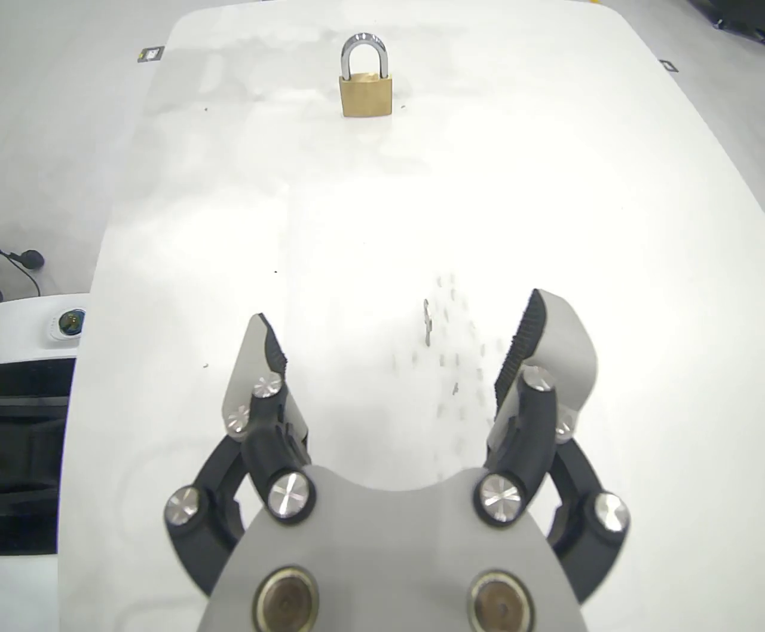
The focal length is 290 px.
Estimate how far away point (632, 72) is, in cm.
30.7
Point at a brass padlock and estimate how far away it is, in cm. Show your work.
Pixel: (365, 93)
Edge pixels: (341, 74), (388, 74)
Span in the image = 388 - 341 = 47 px
Physical span ~ 4.1 cm
Distance = focal length * physical span / span in the image = 290 * 4.1 / 47 = 25.3 cm
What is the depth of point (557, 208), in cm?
22.8
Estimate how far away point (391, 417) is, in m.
0.17
